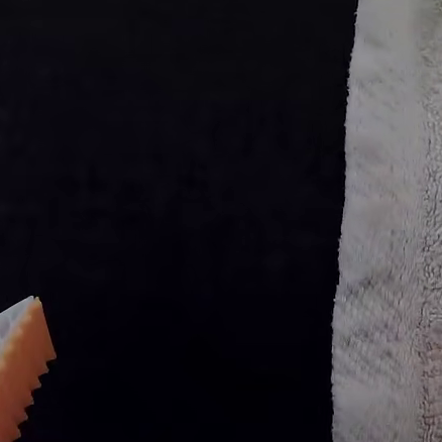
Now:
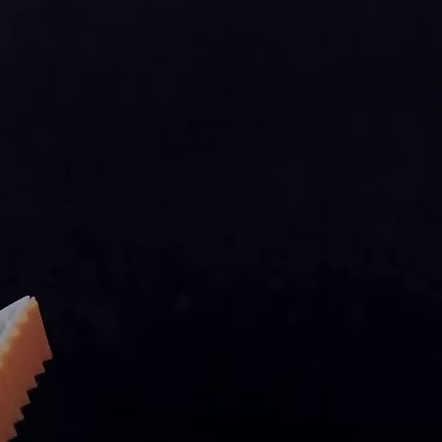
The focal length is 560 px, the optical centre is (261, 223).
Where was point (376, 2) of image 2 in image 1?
out of view
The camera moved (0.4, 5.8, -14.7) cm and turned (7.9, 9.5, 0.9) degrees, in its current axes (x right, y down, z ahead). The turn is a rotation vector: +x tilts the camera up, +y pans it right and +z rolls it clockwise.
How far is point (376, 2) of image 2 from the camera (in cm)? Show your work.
Match in image 1: out of view, so can't triangulate
Estimated depth ≈ 33.1 cm
